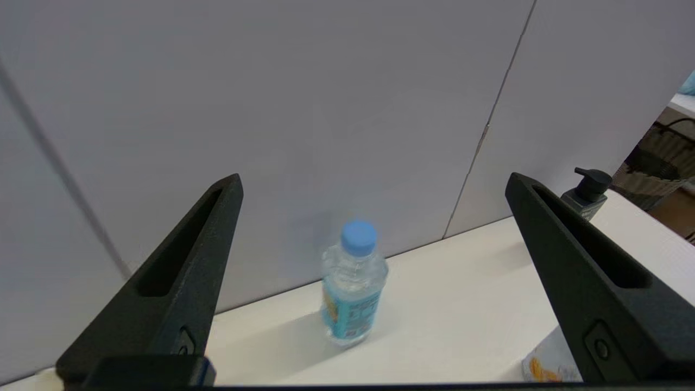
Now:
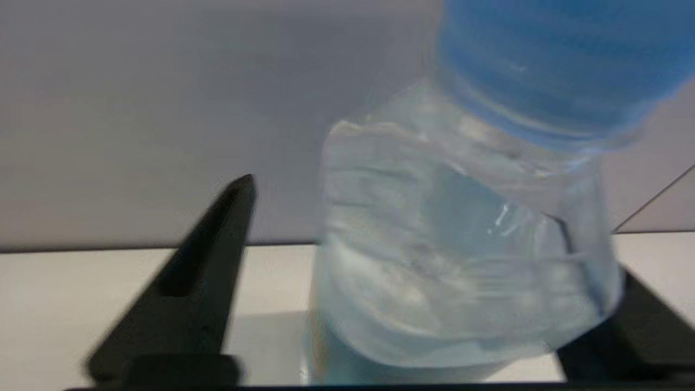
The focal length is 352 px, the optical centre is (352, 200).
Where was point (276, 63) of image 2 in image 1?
[290, 230]
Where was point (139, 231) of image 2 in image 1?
[237, 299]
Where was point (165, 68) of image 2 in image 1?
[257, 242]
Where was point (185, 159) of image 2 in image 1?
[259, 266]
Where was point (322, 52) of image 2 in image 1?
[304, 223]
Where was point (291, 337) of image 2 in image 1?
[314, 323]
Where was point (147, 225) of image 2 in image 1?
[241, 295]
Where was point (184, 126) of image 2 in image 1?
[260, 255]
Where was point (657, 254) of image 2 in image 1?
[465, 241]
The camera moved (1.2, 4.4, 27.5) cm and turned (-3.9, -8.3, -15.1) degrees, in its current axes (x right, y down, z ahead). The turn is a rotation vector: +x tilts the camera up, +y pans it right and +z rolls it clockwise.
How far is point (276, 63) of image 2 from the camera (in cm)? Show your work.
Match in image 1: (290, 230)
Lens distortion: small
With the camera's turn undone = (290, 230) rotated by (3.9, 8.3, 15.1) degrees = (339, 196)
Parallax in y = 196 - 63 = 133 px
Pixels from centre = 196 - 200 = -4 px
Depth = (focal length * move down - pixels from centre * move ahead) / parallax = (352 * 4.4 - (-4) * 27.5) / 133 = (1548.8 - (-110)) / 133 = 1658.8 / 133 = 12.5 cm
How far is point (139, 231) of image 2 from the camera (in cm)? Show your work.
Match in image 1: (237, 299)
Lens distortion: small
With the camera's turn undone = (237, 299) rotated by (3.9, 8.3, 15.1) degrees = (275, 246)
Parallax in x = 275 - 139 = 136 px
Pixels from centre = 275 - 352 = -77 px
Depth = (focal length * move right - pixels from centre * move ahead) / parallax = (352 * 1.2 - (-77) * 27.5) / 136 = (422.4 - (-2117.5)) / 136 = 2539.9 / 136 = 18.7 cm
